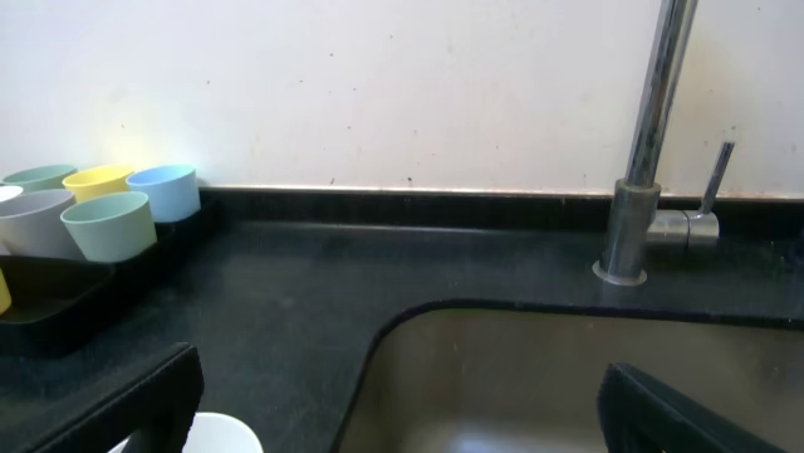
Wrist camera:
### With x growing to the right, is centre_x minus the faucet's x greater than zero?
no

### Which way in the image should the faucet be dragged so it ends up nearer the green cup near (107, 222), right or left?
left

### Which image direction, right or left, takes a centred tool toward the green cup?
left

